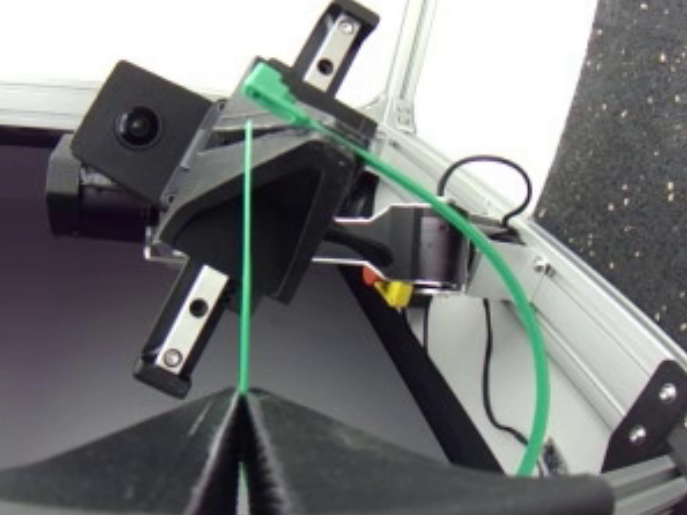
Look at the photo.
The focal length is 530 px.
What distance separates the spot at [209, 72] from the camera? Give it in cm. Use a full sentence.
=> The spot at [209, 72] lies at roughly 72.1 centimeters from the camera.
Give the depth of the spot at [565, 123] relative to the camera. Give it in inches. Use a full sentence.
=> The range from the camera to the spot at [565, 123] is 19.0 inches.
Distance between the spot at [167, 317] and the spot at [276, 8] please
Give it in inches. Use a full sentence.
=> Taking depth into account, the spot at [167, 317] and the spot at [276, 8] are 25.8 inches apart.
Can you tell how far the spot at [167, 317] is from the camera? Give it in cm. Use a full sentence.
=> From the lens, the spot at [167, 317] is about 17.9 centimeters away.
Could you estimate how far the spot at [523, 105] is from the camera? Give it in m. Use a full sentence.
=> Along the camera's viewing axis, the spot at [523, 105] is 0.545 meters out.
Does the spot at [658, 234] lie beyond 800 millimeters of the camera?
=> no
